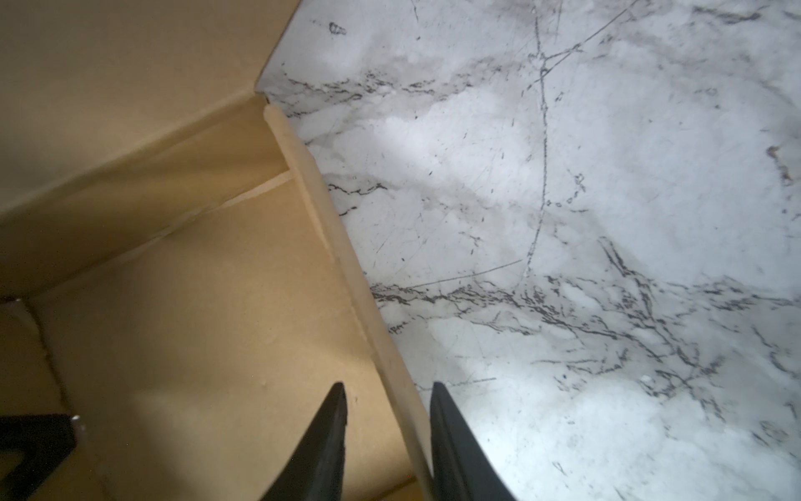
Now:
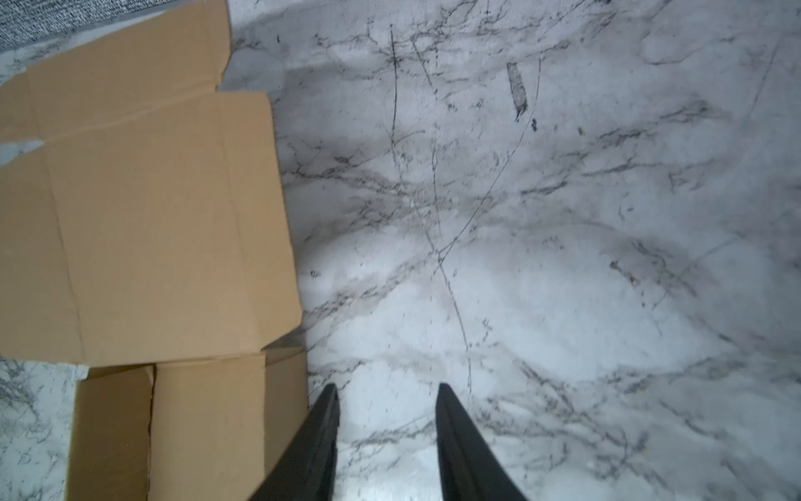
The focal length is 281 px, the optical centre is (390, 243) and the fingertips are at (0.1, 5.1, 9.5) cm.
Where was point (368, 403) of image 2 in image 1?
[377, 244]
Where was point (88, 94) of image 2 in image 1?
out of view
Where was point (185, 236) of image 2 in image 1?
out of view
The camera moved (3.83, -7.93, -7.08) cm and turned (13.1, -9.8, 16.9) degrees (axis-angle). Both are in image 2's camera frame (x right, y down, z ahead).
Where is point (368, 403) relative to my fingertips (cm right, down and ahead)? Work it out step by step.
In image 1: (377, 244)
Lens distortion: small, but non-square pixels can throw off triangulation
Depth by eye ≈ 20.4 cm
Right of the camera ≈ -1.6 cm
Down from the camera ≈ 10.9 cm
From the fingertips = (right, down, depth) - fingertips = (-1.6, 10.9, 20.4) - (0.1, 5.1, 9.5) = (-1.7, 5.8, 10.9) cm
Is that point where the fingertips would close? no
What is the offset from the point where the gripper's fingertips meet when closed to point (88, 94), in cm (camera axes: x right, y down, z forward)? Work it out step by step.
In image 1: out of view, so can't triangulate
Depth by eye ≈ 17.5 cm
Right of the camera ≈ -18.9 cm
Down from the camera ≈ -8.6 cm
From the fingertips = (right, down, depth) - fingertips = (-18.9, -8.6, 17.5) - (0.1, 5.1, 9.5) = (-19.0, -13.7, 8.0) cm
Is that point where the fingertips would close? no
